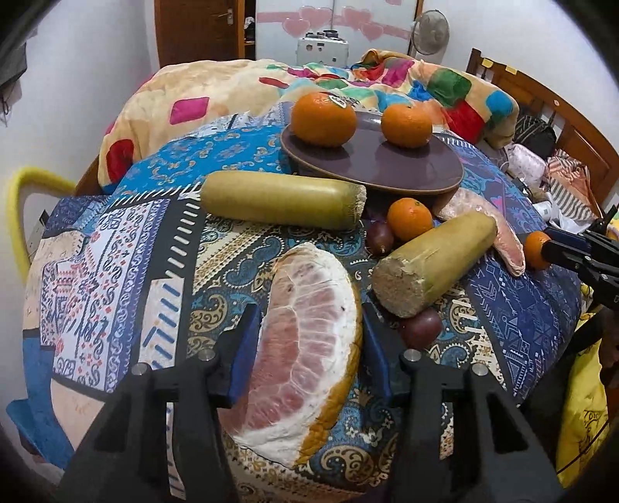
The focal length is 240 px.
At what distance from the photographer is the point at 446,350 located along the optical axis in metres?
0.110

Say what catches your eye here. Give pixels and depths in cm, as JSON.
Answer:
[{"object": "purple-brown plate", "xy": [372, 165], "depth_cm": 21.8}, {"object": "large pink pomelo wedge", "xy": [306, 341], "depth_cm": 9.6}]

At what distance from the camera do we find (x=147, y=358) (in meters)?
0.101

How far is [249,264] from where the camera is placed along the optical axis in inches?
5.77

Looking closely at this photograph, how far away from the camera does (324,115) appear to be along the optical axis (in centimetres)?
19.4

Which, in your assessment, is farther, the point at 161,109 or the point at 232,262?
the point at 161,109

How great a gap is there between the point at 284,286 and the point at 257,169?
0.136 meters

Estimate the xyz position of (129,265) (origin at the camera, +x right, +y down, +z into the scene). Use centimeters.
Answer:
(-13.4, 1.2, 13.9)

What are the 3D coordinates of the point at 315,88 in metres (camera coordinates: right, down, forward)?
(0.010, -0.339, 0.417)

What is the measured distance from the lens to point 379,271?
0.396 ft

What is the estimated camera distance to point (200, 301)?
12.8 centimetres

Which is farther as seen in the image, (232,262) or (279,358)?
(232,262)

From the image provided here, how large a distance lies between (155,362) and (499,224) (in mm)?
267

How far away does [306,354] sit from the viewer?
0.092m

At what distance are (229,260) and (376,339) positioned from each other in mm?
102

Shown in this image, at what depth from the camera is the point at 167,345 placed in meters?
0.108

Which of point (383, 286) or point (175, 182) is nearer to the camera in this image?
point (383, 286)

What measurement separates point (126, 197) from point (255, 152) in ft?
0.488
